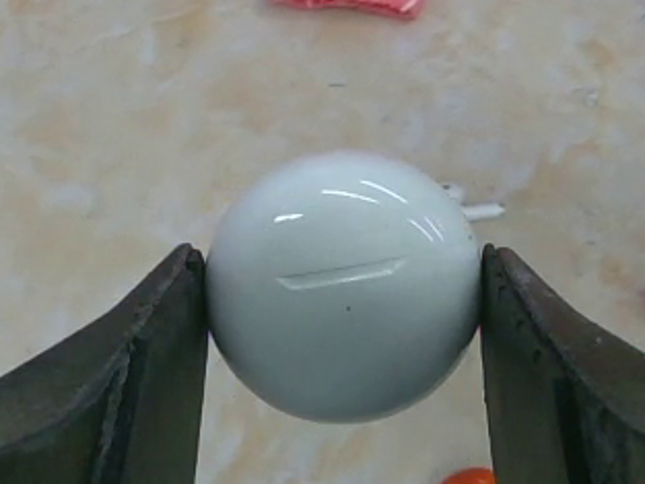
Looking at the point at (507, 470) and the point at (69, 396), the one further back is the point at (507, 470).
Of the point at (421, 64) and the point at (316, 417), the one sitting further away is the point at (421, 64).
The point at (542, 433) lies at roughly 0.10 metres from the camera.
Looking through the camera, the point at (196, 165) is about 0.37 metres away.
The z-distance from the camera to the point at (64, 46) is 0.41 metres.
